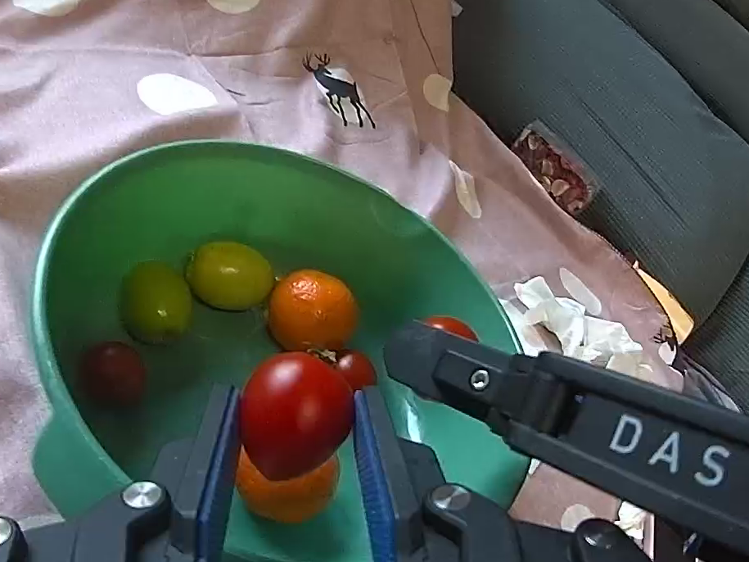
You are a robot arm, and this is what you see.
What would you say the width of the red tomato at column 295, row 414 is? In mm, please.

~29 mm

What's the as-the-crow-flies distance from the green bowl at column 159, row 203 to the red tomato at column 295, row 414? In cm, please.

~14.7 cm

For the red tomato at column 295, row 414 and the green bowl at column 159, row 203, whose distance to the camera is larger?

the green bowl

